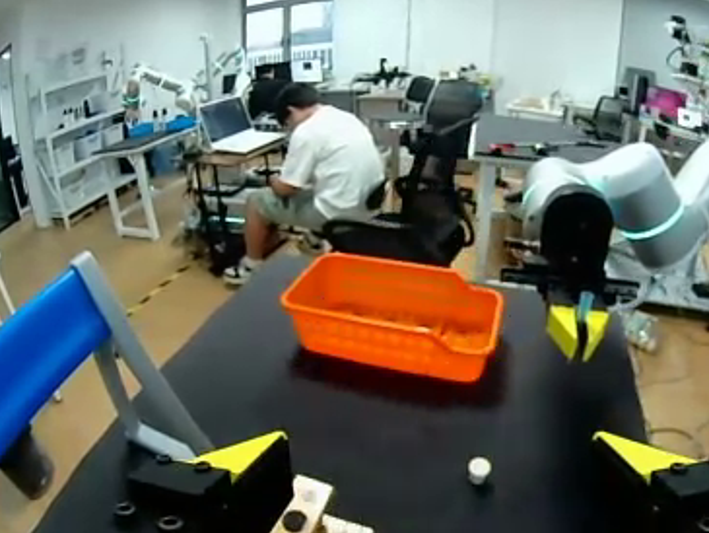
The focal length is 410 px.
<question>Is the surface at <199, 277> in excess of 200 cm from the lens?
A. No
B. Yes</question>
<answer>B. Yes</answer>
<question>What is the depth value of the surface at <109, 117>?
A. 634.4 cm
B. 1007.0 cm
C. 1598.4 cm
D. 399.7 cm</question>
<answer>D. 399.7 cm</answer>
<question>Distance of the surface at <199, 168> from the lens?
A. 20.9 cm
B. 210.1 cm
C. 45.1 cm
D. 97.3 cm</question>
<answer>B. 210.1 cm</answer>
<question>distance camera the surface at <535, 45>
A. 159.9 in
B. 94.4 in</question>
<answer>A. 159.9 in</answer>
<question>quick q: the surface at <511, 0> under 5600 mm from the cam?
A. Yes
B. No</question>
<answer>A. Yes</answer>
